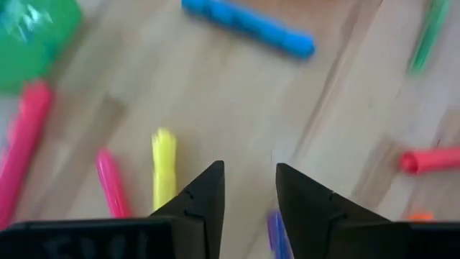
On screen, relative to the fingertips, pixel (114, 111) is higher.
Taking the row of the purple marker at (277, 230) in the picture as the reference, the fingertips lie above it.
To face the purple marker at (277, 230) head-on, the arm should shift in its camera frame down.
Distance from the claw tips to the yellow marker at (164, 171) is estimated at 0.09 m.
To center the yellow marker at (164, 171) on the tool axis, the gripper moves 0.06 m to the left and 0.03 m down.
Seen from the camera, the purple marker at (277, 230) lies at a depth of 0.18 m.
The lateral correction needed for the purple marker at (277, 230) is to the right.
